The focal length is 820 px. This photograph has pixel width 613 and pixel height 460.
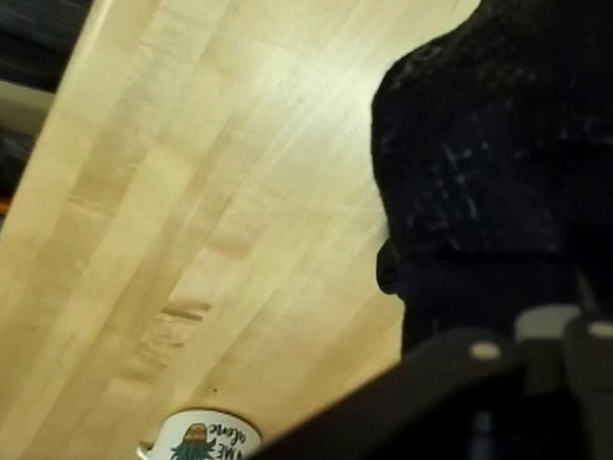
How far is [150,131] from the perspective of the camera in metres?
0.457

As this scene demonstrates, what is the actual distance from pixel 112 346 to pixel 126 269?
9.1 cm

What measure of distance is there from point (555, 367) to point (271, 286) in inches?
16.75

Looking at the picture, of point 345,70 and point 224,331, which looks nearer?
point 345,70

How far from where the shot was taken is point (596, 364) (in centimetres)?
11.2

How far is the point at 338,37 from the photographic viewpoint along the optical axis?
390mm

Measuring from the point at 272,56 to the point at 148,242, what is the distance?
17.1 centimetres

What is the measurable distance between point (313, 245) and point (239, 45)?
0.472 ft

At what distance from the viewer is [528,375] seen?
118 millimetres

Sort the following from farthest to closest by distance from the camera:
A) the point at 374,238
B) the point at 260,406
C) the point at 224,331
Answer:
1. the point at 260,406
2. the point at 224,331
3. the point at 374,238

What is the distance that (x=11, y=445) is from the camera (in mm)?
751

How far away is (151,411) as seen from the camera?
678 millimetres

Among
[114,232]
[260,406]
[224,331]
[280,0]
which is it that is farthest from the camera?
[260,406]

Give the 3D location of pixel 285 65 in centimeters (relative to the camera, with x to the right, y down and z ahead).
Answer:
(-1.0, -8.0, 40.8)

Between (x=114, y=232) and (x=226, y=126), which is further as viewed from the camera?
(x=114, y=232)

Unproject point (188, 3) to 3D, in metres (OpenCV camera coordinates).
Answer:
(-0.052, -0.104, 0.393)

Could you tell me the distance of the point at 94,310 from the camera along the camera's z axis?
59.4cm

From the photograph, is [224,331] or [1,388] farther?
[1,388]

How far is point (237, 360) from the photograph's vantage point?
610mm

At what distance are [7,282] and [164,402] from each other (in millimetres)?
151

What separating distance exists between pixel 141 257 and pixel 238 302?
0.219 ft

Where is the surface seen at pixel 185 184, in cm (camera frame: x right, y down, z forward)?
(-6.5, -2.6, 48.1)

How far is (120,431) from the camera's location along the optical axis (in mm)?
705
